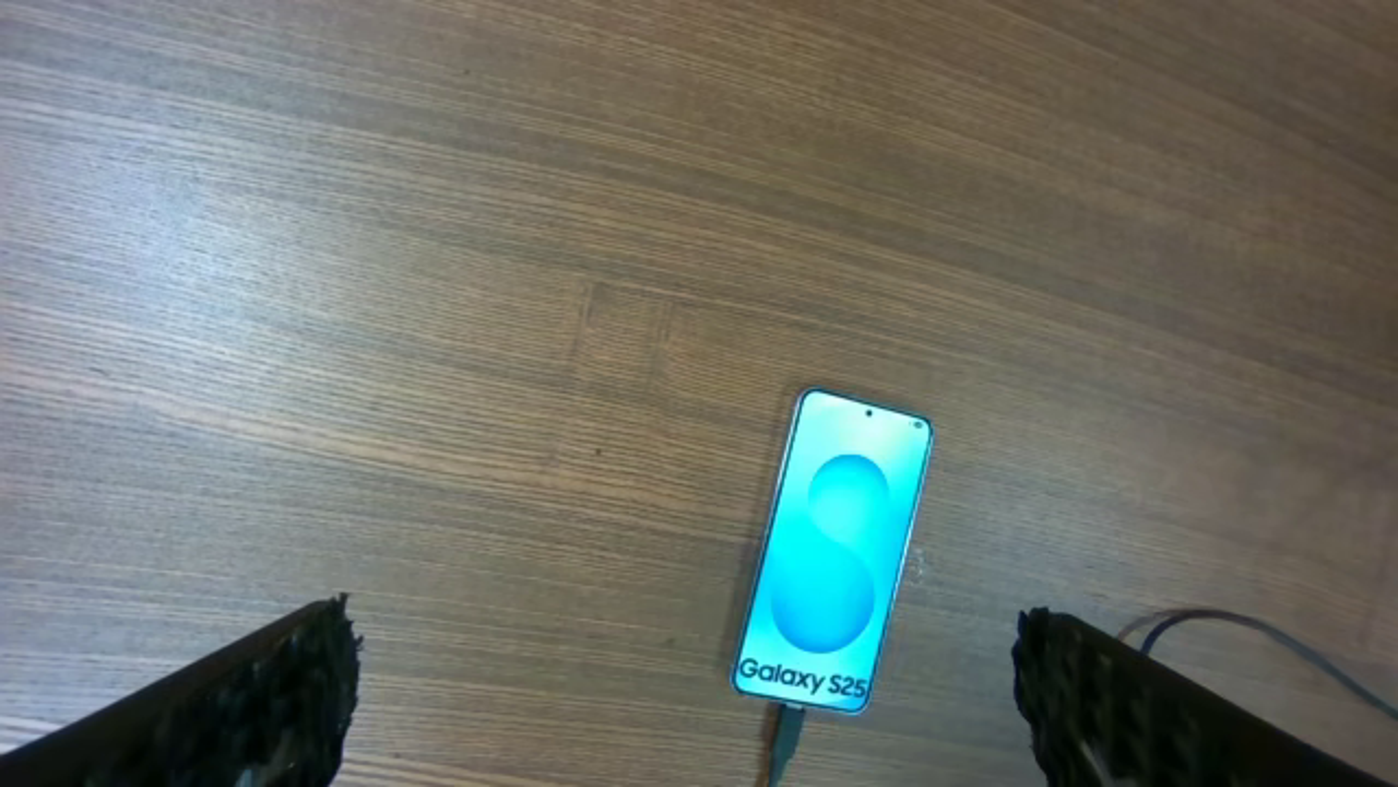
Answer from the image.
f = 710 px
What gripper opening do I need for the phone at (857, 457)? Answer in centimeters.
~6.8 centimeters
